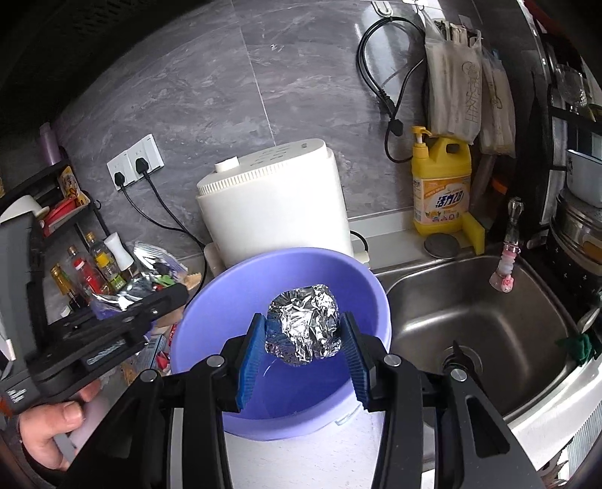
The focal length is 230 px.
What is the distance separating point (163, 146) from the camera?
16.13 inches

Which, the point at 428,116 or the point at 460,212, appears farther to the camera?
the point at 460,212

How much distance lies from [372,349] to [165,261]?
166mm

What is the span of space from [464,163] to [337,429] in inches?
20.34

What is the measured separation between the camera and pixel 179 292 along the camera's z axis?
161 mm

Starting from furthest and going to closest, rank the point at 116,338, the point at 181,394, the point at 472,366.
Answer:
the point at 472,366 → the point at 116,338 → the point at 181,394

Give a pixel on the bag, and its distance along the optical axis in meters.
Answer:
(128, 289), 0.152 meters

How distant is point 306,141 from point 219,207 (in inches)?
7.71

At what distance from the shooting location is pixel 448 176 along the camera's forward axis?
0.38 metres

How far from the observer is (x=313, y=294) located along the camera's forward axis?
0.407 feet

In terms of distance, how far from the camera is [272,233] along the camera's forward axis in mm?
281

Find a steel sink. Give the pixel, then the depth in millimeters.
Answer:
(470, 320), 421 millimeters

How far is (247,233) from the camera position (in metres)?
0.28

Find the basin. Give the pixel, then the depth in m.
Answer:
(210, 293), 0.237 m

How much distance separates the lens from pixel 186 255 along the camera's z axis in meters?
0.58

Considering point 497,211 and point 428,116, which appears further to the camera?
point 497,211

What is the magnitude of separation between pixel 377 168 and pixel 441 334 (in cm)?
39.6

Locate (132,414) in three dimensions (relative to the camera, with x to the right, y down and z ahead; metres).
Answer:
(-0.054, 0.050, 0.045)

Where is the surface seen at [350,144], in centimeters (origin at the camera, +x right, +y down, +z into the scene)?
(10.2, -23.4, 42.8)

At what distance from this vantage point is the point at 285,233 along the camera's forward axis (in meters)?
0.28
